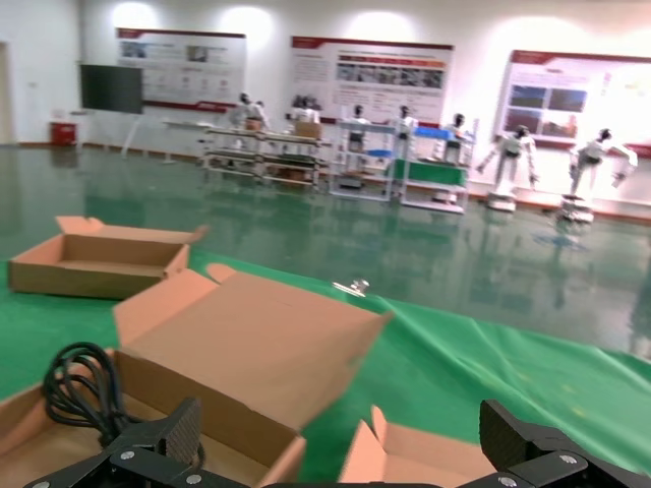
Less than 7 m between the lens and the spot at (526, 108)? Reply YES or NO.
Answer:
YES
Estimate the real-world distance between the spot at (571, 242) and the spot at (526, 108). Give it in metres. A rough figure will do. Digits only.
Answer:
2.0
What's the length of the vector from the spot at (81, 55) to the spot at (563, 116)? Give it in metres. A rough figure will do. Digits only.
Answer:
6.9
Work out how far the spot at (563, 116) is from the camera's viewpoint. Give it in metres. A rough figure will do. Digits only.
Answer:
4.9
What's the depth of the spot at (571, 242) in this frame? Give it in metres. A rough figure will do. Digits only.
Answer:
4.0
What depth would a depth sensor at the camera report for the spot at (200, 25)? Give it in metres. A rough figure will do. Digits only.
Answer:
6.1
